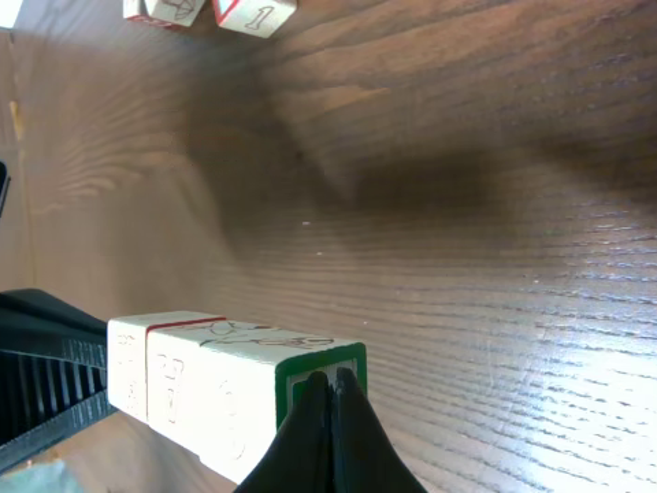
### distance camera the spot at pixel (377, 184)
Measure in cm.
19.1 cm.

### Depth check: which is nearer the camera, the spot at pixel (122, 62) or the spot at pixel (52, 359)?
The spot at pixel (52, 359).

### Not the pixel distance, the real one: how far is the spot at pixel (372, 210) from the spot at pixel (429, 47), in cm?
6.7 cm.

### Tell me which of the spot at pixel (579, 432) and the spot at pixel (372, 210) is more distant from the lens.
The spot at pixel (372, 210).

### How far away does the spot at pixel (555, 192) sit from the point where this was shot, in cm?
13.8 cm.

